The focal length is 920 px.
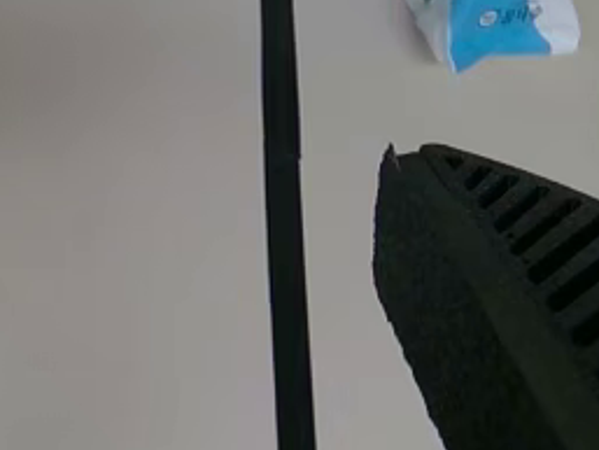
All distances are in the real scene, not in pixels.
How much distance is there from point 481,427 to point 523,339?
0.037 ft

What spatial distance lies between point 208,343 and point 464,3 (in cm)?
22.0

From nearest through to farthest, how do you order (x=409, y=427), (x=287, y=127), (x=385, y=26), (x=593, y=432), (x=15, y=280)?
1. (x=593, y=432)
2. (x=15, y=280)
3. (x=409, y=427)
4. (x=287, y=127)
5. (x=385, y=26)

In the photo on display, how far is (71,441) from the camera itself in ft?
1.357

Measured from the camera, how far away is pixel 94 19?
0.483m

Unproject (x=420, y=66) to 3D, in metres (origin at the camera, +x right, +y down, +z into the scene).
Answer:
(0.066, -0.089, 0.524)

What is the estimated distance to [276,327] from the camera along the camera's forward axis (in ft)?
1.495

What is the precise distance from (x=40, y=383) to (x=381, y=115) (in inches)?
8.96

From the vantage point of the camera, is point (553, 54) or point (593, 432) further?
point (553, 54)

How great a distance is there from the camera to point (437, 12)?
0.512 metres

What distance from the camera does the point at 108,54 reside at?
1.568 ft

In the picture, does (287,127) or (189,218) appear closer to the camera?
(189,218)

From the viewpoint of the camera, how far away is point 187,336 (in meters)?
0.443

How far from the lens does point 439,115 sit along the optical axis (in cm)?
51.7

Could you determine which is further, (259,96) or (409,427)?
(259,96)

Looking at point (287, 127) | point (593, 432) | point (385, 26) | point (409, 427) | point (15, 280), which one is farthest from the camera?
point (385, 26)

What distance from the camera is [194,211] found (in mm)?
463

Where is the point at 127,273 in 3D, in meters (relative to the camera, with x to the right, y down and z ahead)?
(-0.084, 0.024, 0.444)

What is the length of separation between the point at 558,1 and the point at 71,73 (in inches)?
10.81

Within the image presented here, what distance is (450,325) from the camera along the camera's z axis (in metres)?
0.098

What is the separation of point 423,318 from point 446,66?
0.423 metres

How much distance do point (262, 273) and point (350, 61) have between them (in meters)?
0.133

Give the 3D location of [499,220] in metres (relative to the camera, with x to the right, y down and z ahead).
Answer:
(0.021, -0.001, 0.103)
